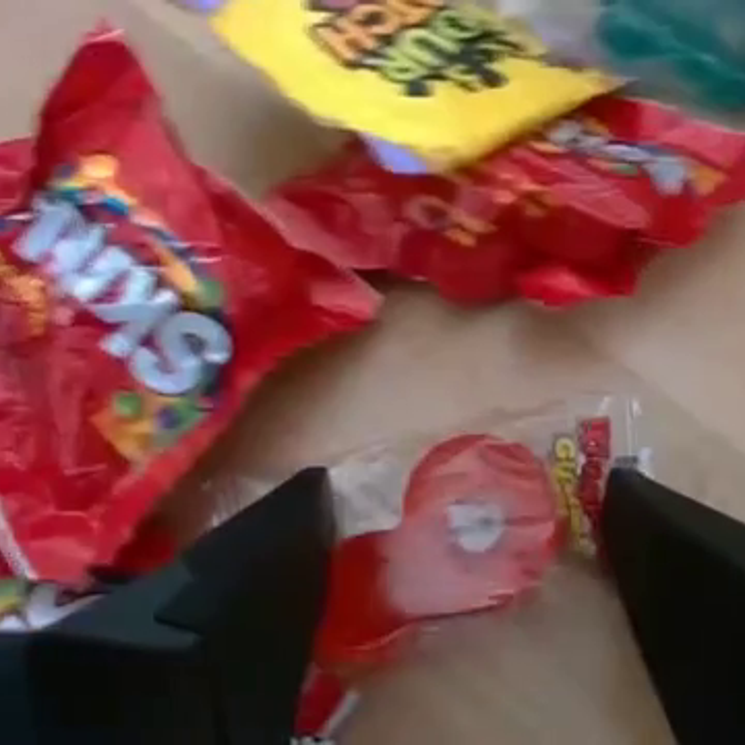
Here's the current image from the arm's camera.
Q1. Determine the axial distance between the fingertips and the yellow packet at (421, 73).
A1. 0.6 inches

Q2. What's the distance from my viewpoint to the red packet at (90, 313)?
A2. 4.1 inches

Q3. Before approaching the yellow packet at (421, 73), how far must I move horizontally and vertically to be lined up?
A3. left: 0.4 inches and up: 2.5 inches

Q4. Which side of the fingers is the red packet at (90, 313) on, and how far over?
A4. left: 2.4 inches

